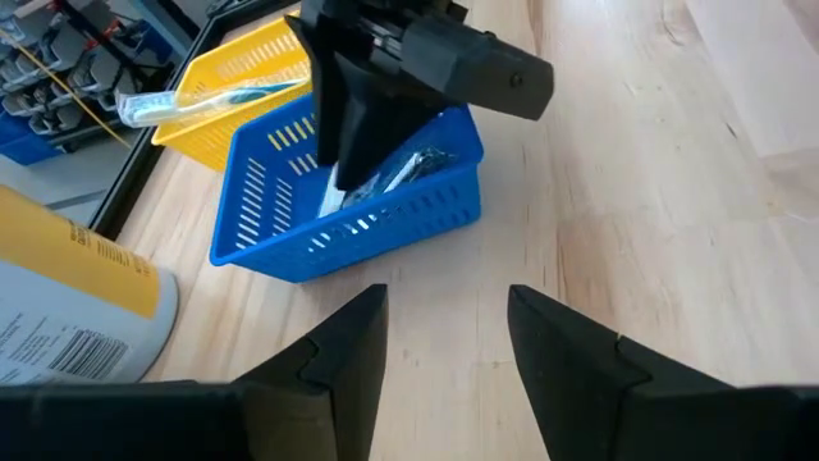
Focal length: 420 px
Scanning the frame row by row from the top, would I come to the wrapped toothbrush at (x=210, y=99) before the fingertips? yes
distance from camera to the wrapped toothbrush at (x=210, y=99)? 33.3cm
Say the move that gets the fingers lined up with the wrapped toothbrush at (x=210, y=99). left 17.5cm, up 4.5cm
